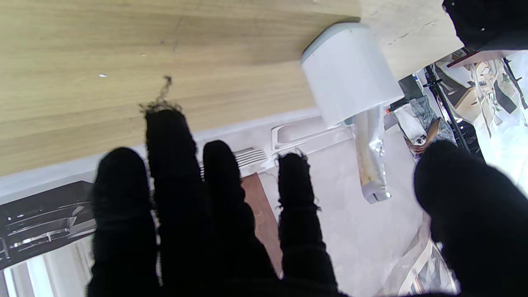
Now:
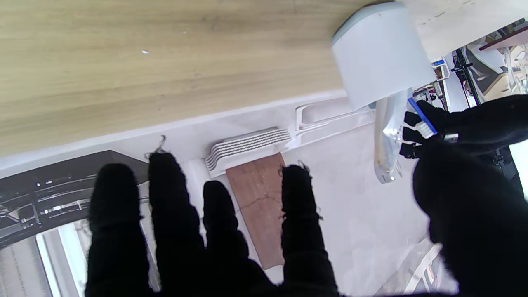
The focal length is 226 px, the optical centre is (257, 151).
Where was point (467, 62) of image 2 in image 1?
[437, 78]
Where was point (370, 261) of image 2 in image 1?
[356, 278]
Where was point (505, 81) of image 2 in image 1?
[473, 94]
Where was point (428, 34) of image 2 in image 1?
[395, 53]
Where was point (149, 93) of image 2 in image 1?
[114, 115]
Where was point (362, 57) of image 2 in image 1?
[329, 77]
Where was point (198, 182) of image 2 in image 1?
hidden
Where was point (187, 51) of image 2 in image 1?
[150, 74]
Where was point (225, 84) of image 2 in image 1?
[198, 104]
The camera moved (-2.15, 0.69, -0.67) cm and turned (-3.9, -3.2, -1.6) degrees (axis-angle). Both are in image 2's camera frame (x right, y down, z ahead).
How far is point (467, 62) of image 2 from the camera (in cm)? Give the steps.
Same point in image 1: (437, 78)
Lens distortion: small
Without the rotation = (437, 78) rotated by (3.9, 3.2, 1.6) degrees = (466, 62)
Disparity in x = 466 - 467 = -1 px, too small to triangulate
Depth by eye ≈ 123.5 cm
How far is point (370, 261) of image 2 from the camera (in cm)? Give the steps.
Same point in image 1: (356, 278)
Lens distortion: small
Without the rotation = (356, 278) rotated by (3.9, 3.2, 1.6) degrees = (364, 264)
Disparity in x = 364 - 370 = -6 px, too small to triangulate
Depth by eye ≈ 70.8 cm
